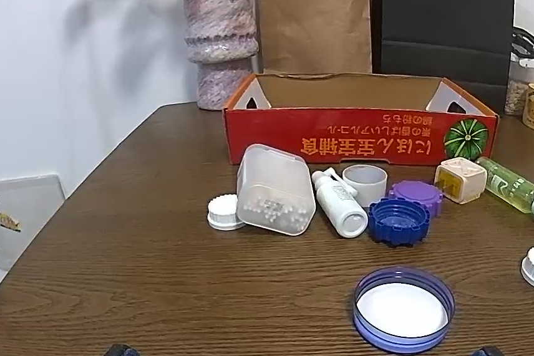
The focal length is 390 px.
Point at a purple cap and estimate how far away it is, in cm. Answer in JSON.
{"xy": [422, 192], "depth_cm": 35.2}
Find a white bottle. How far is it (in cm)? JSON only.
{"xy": [335, 196], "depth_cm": 32.8}
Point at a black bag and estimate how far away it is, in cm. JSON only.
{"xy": [443, 1], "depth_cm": 53.9}
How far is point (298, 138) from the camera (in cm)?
42.8
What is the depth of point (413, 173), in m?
0.43
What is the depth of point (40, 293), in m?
0.27
